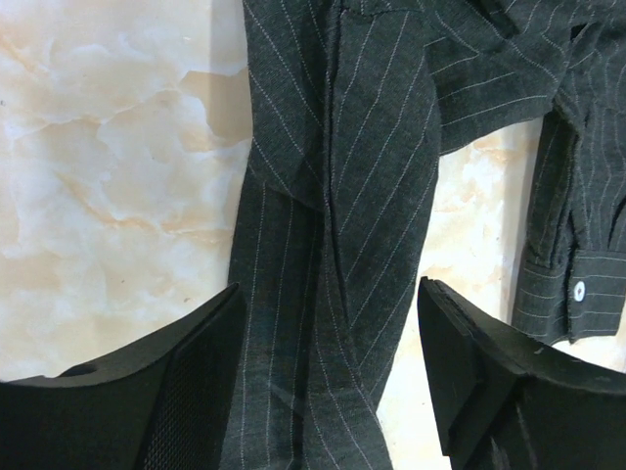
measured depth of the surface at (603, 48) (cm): 19.9
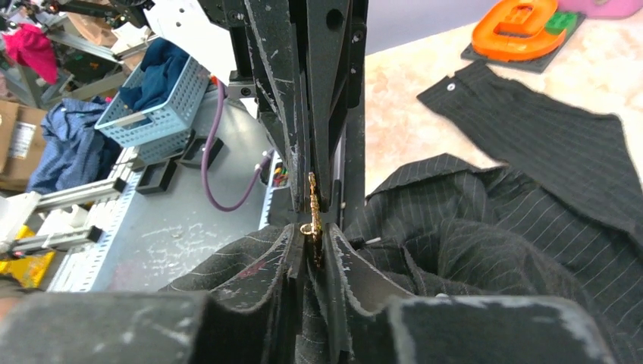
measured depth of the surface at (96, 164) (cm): 102.7
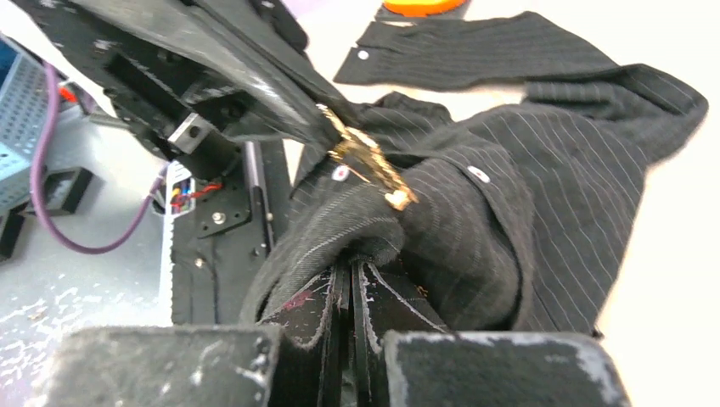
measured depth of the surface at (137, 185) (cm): 49.9
